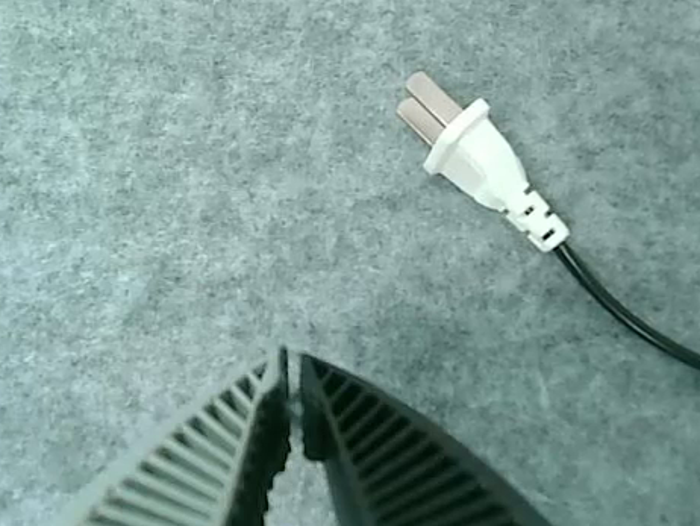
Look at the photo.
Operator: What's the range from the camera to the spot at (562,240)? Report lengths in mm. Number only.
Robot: 190
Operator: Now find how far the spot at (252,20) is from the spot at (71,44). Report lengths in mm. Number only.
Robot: 54
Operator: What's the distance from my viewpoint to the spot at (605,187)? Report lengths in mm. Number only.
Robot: 198
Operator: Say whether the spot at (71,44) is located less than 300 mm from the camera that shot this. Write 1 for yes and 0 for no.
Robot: 1
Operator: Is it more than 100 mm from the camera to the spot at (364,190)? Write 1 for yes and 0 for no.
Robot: 1
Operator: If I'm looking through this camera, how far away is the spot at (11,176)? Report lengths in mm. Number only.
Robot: 198
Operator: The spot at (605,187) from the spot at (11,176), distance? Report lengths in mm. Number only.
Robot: 170
